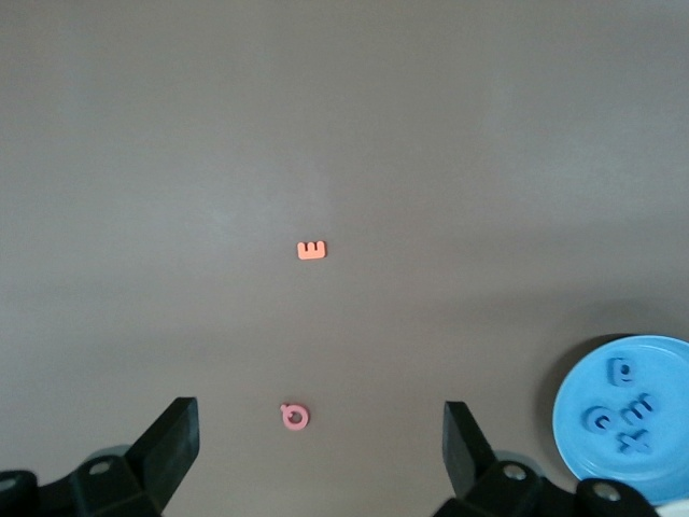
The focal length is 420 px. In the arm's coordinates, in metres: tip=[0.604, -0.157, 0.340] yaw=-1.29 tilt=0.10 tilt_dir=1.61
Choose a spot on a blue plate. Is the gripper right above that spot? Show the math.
Blue plate: at (571, 420)
Where the gripper would land: (367, 295)
Error right in the picture: about 0.237 m
Error up in the picture: about -0.149 m
Picture right, in the arm's axes = (cos(yaw), sin(yaw)) = (cos(-1.29), sin(-1.29)) = (0.277, -0.961)
Picture up, in the arm's axes = (-sin(yaw), cos(yaw)) = (0.961, 0.277)
Move = error right * picture right + error up * picture up = 0.237 * (0.277, -0.961) + (-0.149) * (0.961, 0.277) = (-0.078, -0.269) m
New position = tip + move = (0.604, -0.157) + (-0.078, -0.269) = (0.526, -0.426) m
Distance to move = sqrt((-0.078)^2 + (-0.269)^2) = 0.280 m
Lined up (within 0.02 m)? 0.280 >= 0.02, so no
